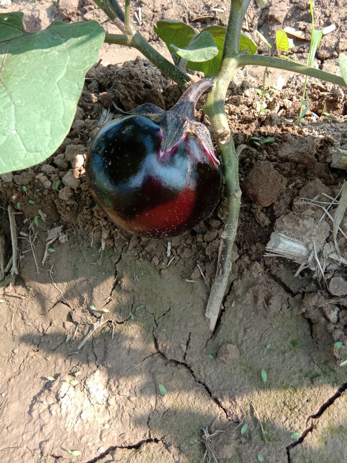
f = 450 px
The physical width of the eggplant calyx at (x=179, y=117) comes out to 6.2 centimeters.
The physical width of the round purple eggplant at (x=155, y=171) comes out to 9.5 centimeters.
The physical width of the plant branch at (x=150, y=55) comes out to 1.0 centimeters.
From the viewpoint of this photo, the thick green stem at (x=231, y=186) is 33.9 centimeters away.
